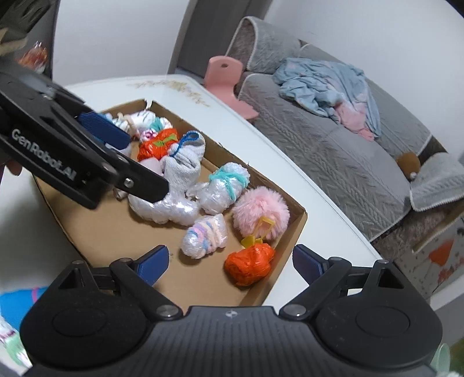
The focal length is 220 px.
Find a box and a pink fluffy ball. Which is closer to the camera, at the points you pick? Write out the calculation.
Box: at (107, 233), depth ≈ 20.8 cm
Pink fluffy ball: at (260, 202), depth ≈ 24.3 cm
Compare the depths: 20.8 < 24.3
Closer to the camera: box
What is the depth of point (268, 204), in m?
0.242
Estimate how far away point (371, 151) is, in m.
1.006
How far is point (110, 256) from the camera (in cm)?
19.4
